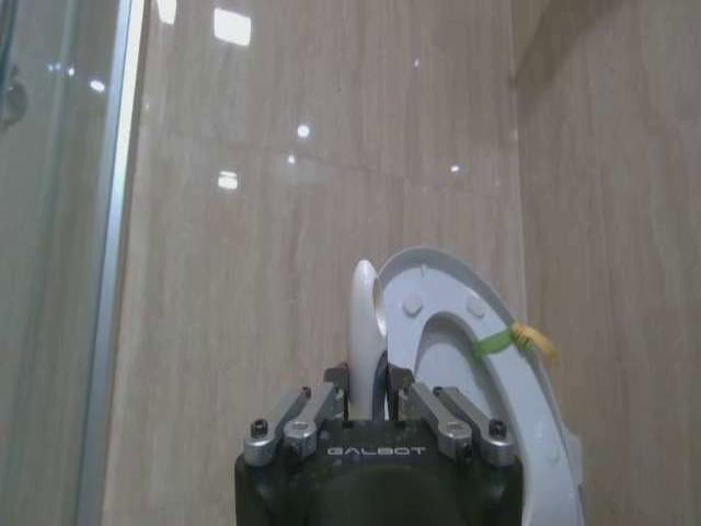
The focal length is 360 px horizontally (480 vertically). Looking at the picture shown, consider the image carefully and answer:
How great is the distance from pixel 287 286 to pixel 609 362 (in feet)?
2.589

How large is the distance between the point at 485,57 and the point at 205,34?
883 millimetres

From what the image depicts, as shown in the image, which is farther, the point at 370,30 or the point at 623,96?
the point at 370,30

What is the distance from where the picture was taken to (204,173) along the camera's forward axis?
2.748 ft

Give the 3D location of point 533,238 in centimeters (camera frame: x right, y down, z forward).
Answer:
(55.6, -6.4, 109.2)

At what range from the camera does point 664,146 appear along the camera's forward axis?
759mm

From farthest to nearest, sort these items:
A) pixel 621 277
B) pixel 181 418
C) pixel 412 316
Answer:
pixel 621 277 → pixel 181 418 → pixel 412 316

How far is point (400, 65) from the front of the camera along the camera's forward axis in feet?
3.533

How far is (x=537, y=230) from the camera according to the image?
1084 millimetres

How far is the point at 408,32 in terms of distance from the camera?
110.5 cm

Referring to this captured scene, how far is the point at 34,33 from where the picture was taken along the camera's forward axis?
29.15 inches

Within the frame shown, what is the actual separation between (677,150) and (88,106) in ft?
4.147

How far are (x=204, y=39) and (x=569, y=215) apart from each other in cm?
102.7

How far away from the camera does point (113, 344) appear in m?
0.714

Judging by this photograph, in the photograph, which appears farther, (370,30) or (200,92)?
(370,30)

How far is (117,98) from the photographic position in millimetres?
795

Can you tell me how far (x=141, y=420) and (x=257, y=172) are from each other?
0.481 metres

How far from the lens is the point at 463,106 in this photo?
44.53 inches

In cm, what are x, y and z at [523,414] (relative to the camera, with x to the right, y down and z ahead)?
(29.5, 19.5, 61.6)

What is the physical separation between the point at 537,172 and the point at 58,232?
1.207m

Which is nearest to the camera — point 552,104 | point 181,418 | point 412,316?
point 412,316

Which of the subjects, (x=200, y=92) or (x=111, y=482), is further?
(x=200, y=92)

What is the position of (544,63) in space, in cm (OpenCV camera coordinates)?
(58.7, -46.7, 108.4)
